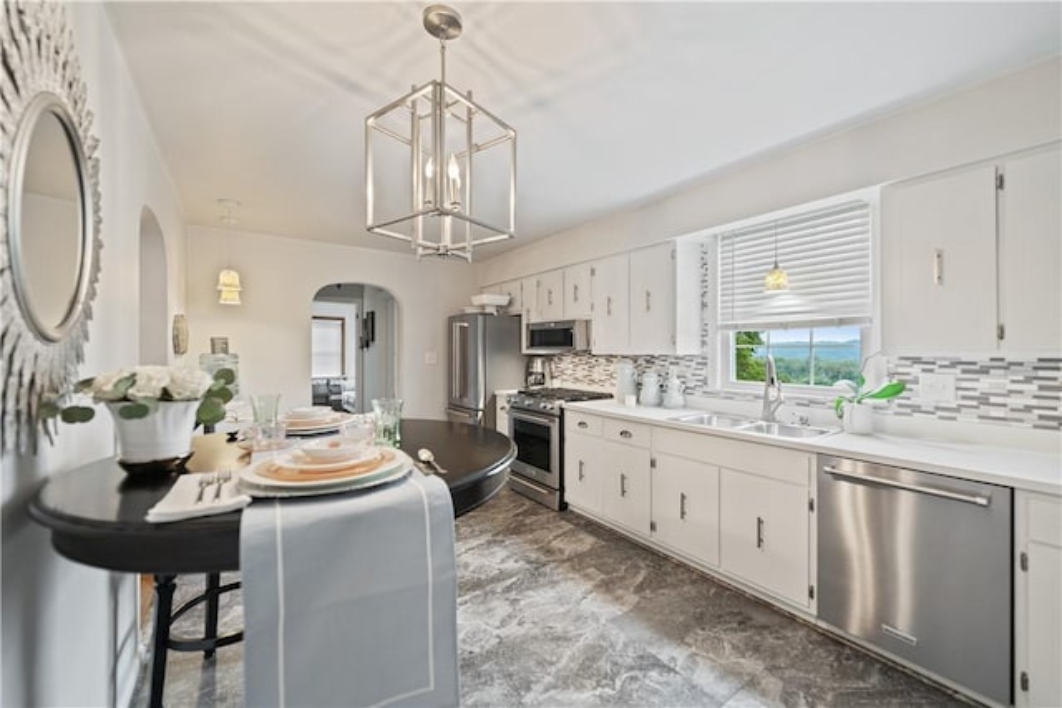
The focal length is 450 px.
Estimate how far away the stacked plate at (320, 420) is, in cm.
184.6
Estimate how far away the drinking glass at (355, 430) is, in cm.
148.7
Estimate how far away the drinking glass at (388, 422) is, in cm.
154.2
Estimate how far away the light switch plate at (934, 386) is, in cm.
224.0
